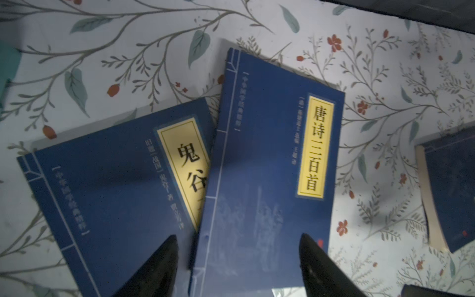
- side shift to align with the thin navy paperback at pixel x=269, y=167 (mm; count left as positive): -29
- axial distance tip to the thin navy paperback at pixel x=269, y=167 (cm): 6
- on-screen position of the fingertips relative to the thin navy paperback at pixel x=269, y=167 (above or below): below
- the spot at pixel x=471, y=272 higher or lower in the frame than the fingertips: lower
